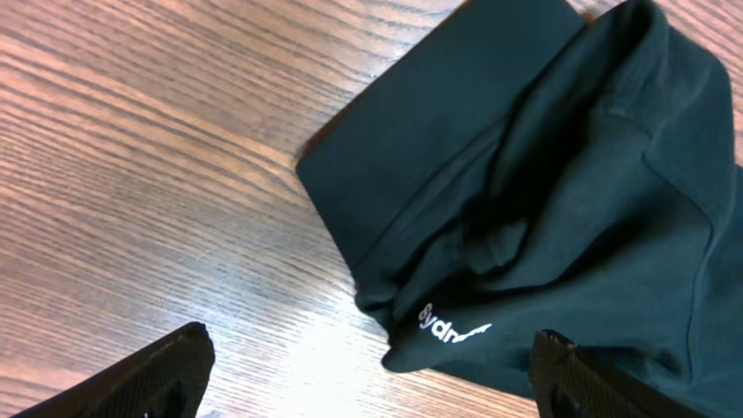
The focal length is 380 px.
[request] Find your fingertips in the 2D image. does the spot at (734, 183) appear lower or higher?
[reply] higher
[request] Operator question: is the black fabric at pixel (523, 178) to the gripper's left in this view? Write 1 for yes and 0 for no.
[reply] 0
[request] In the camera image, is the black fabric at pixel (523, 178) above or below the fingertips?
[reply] above
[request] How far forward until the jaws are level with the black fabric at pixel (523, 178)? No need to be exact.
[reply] 12 cm
